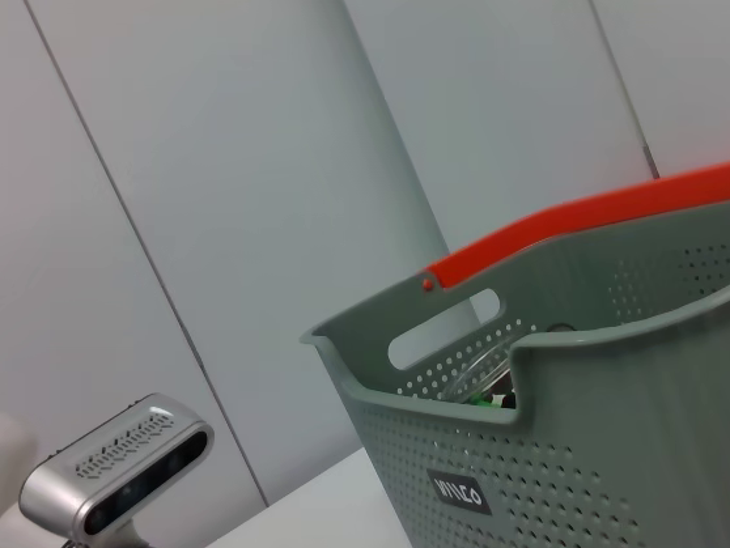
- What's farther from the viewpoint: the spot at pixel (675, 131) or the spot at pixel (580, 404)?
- the spot at pixel (675, 131)
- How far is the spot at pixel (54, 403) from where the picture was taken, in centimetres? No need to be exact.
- approximately 81 centimetres
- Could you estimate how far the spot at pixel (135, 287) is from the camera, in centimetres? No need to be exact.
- approximately 85 centimetres
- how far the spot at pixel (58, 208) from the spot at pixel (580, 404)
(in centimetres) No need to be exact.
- approximately 66 centimetres
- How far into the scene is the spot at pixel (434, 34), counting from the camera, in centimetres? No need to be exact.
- approximately 78 centimetres
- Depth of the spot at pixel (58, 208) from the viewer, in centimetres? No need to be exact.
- approximately 82 centimetres
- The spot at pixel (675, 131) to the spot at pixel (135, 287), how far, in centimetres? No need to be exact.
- approximately 56 centimetres
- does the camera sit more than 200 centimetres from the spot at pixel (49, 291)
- no
